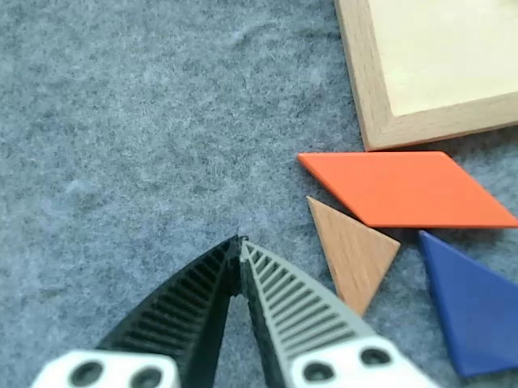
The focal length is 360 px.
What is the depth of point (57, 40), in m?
0.149
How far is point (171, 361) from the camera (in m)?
0.074
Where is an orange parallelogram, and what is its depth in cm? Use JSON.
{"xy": [418, 189], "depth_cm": 11.9}
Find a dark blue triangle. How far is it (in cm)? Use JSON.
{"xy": [475, 301], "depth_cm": 11.4}
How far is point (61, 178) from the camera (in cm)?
14.4
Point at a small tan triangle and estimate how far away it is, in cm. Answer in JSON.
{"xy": [360, 254], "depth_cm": 12.0}
